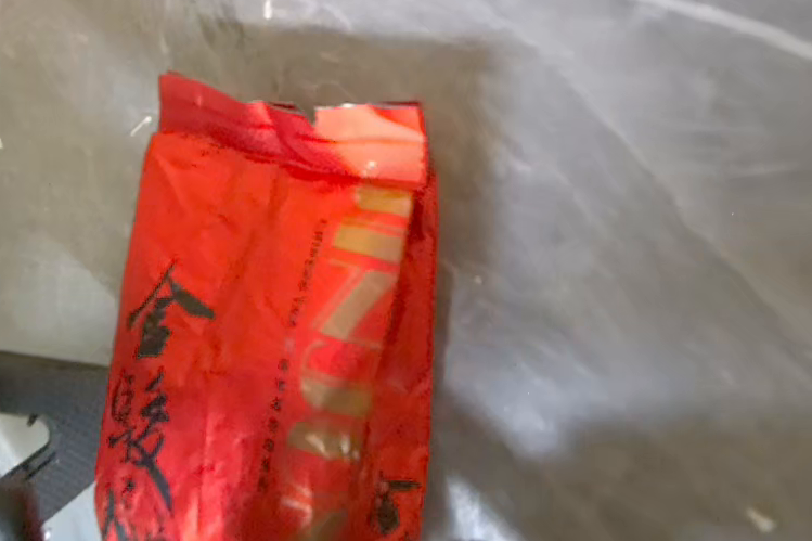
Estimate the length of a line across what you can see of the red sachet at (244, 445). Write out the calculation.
Actual size ≈ 5.6 cm
Endpoints: (104, 429), (426, 467)
Apparent size = √((426 − 104)² + (467 − 429)²) = 324 px
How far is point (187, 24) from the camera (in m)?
0.15
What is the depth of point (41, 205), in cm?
17.8
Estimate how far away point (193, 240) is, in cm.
12.4
